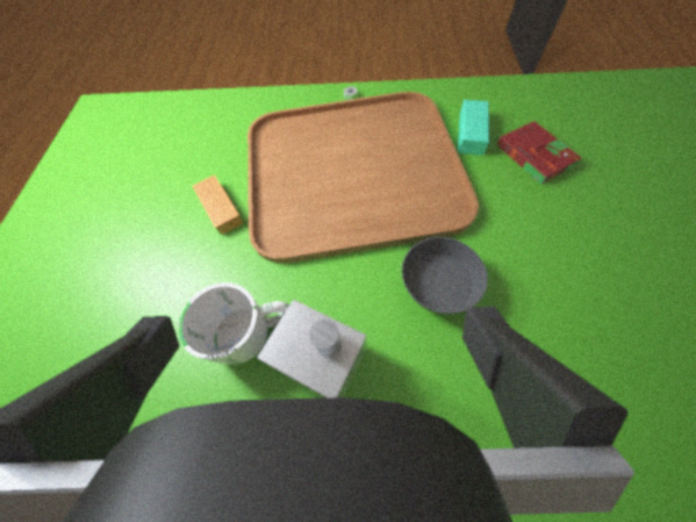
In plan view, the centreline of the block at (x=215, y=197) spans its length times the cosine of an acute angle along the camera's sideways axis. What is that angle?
57°

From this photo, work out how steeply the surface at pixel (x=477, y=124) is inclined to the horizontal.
0°

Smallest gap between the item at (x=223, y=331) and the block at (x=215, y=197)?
10.3 cm

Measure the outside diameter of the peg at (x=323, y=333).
2.3 cm

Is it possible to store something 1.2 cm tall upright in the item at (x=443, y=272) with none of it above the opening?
Yes

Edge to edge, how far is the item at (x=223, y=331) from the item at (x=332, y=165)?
5.8 cm

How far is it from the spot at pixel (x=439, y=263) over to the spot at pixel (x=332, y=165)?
20.3 cm

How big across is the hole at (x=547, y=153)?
3.0 cm

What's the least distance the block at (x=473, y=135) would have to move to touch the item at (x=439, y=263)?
16.1 cm

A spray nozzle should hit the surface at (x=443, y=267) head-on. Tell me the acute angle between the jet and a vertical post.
0°

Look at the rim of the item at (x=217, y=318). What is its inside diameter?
6.4 cm

